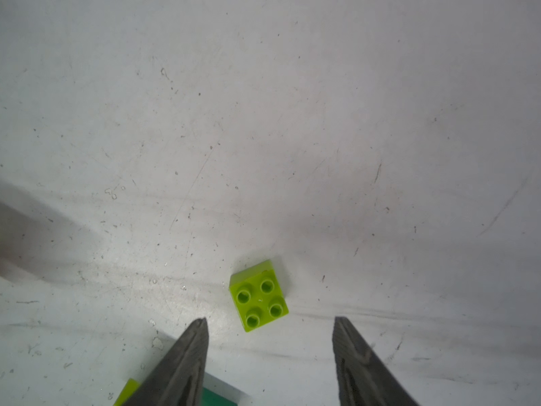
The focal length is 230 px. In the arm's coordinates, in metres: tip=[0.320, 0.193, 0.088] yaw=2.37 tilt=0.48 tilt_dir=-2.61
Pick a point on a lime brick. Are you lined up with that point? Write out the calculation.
Lime brick: pixel (258, 298)
Going straight down, the gripper lands at: (261, 286)
Error right in the picture ≈ -0.002 m
Error up in the picture ≈ -0.007 m
Picture right, in the arm's axes = (cos(yaw), sin(yaw)) = (cos(2.37), sin(2.37)) = (-0.717, 0.697)
Picture up, in the arm's axes = (-sin(yaw), cos(yaw)) = (-0.697, -0.717)
Move = error right × picture right + error up × picture up = -0.002 × (-0.717, 0.697) + (-0.007) × (-0.697, -0.717) = (0.006, 0.004) m
New position = tip + move = (0.320, 0.193) + (0.006, 0.004) = (0.326, 0.197) m
Distance to move = √(0.006² + 0.004²) = 0.007 m
Lined up (within 0.02 m)? 0.007 < 0.02, so yes
